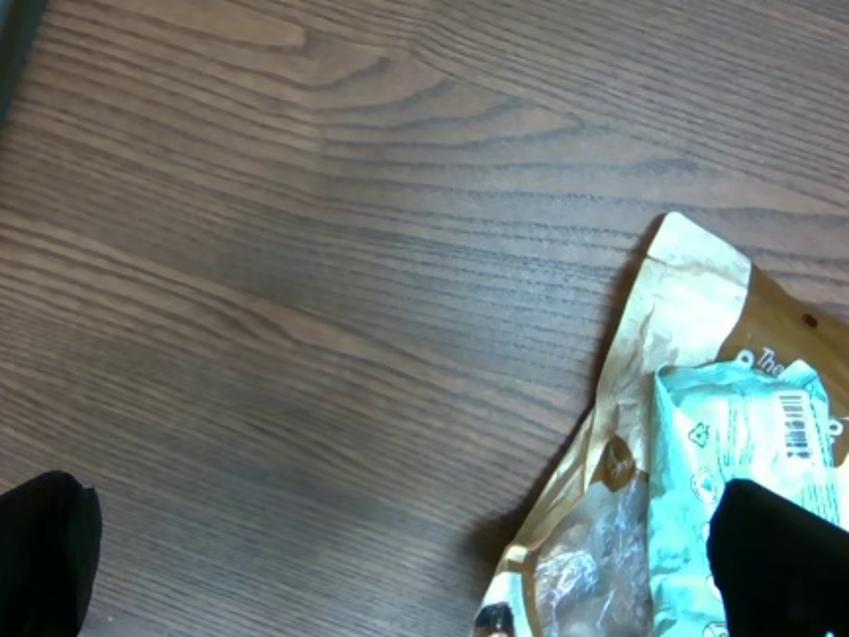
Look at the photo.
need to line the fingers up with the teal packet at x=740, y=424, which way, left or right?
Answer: Right.
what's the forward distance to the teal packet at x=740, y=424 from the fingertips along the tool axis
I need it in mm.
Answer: 120mm.
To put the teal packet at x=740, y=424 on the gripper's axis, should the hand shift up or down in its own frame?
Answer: Down.
